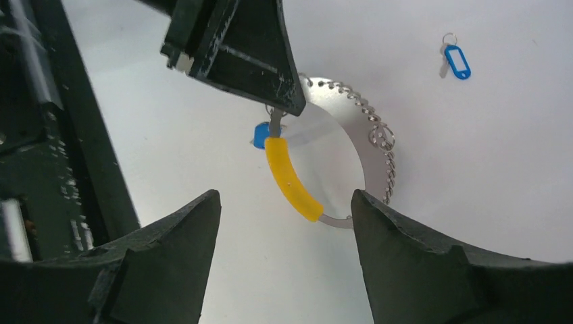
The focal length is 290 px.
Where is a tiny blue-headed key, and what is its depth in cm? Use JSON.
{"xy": [454, 54], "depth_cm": 35.8}
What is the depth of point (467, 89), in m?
0.344
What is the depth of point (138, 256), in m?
0.069
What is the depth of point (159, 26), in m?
0.335
